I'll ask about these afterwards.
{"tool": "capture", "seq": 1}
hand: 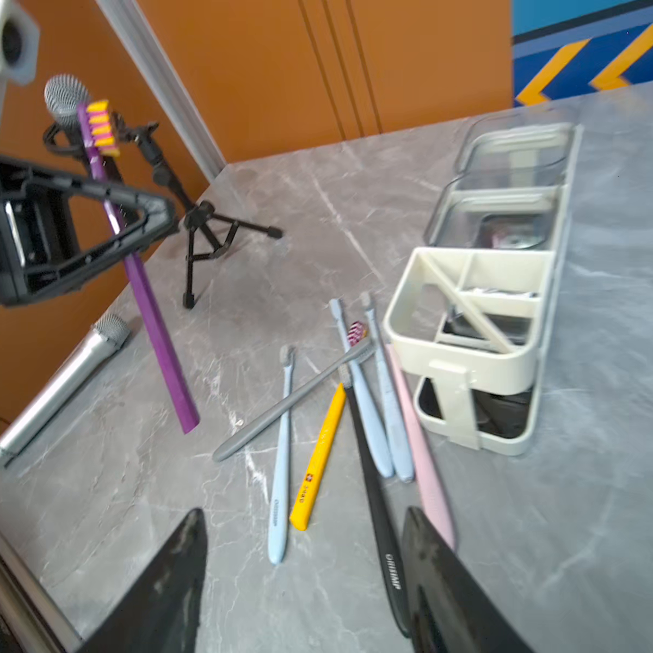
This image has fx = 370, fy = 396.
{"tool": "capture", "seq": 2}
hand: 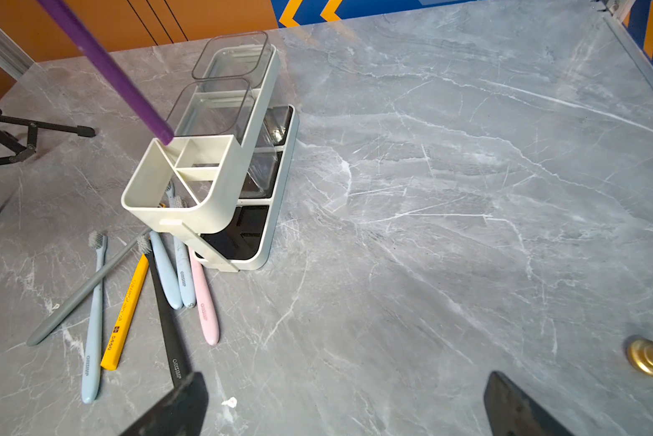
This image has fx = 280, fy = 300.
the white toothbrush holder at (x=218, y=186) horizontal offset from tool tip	left: 10.3cm
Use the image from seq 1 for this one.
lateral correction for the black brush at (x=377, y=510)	right
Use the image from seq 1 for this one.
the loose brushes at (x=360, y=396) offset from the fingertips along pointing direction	19.7cm
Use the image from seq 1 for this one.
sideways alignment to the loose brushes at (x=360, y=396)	right: 4.7cm
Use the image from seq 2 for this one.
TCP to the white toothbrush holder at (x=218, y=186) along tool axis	15.0cm
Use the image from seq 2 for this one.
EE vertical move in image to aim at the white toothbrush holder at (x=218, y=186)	up
